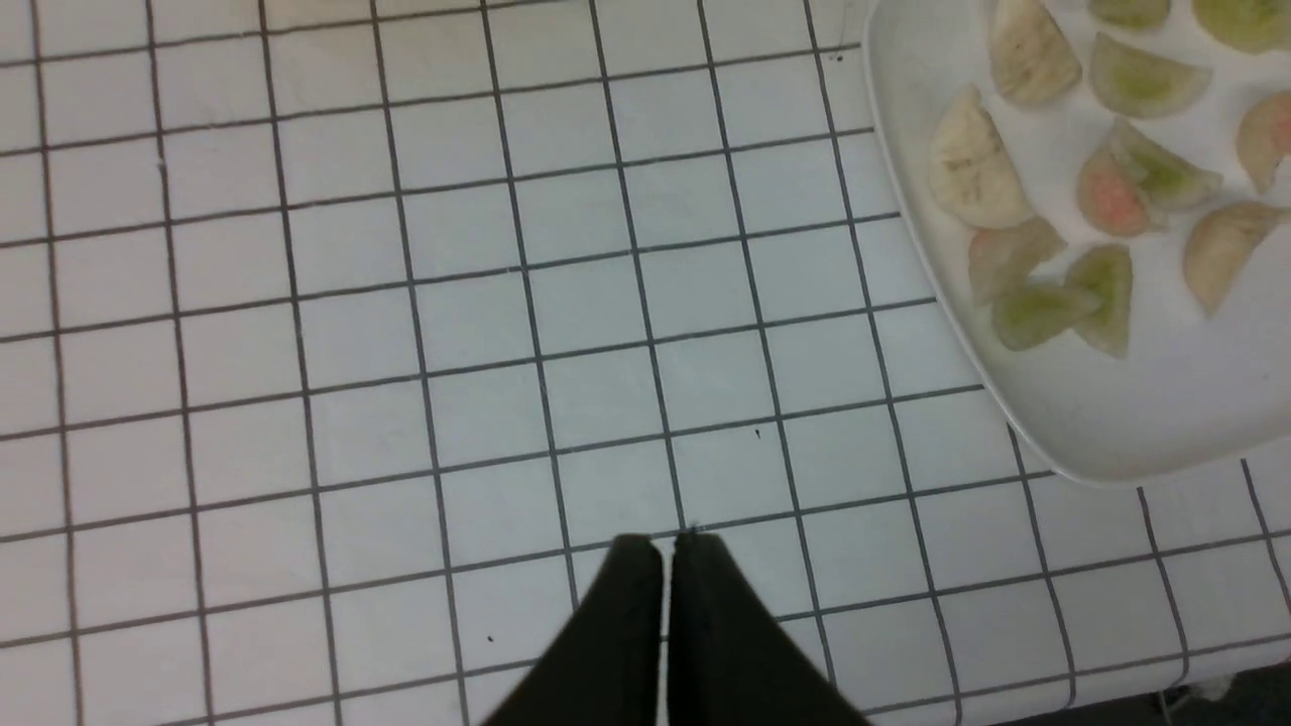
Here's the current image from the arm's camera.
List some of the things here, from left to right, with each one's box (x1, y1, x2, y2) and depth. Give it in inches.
- white plastic tray: [865, 0, 1291, 484]; 15.1 in
- beige dumpling: [929, 86, 1034, 229]; 14.7 in
- beige dumpling: [968, 217, 1067, 306]; 14.7 in
- beige dumpling: [989, 0, 1082, 107]; 15.2 in
- beige dumpling: [1076, 144, 1164, 238]; 14.8 in
- beige dumpling: [1090, 32, 1213, 118]; 15.5 in
- beige dumpling: [1184, 202, 1291, 318]; 14.7 in

